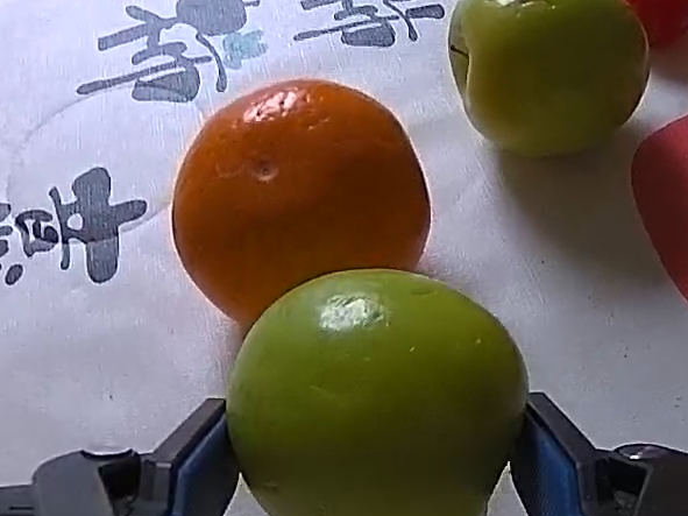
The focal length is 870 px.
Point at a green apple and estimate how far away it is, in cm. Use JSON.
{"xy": [375, 422], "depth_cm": 12.2}
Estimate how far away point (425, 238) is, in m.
0.212
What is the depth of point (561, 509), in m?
0.111
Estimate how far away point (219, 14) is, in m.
0.314
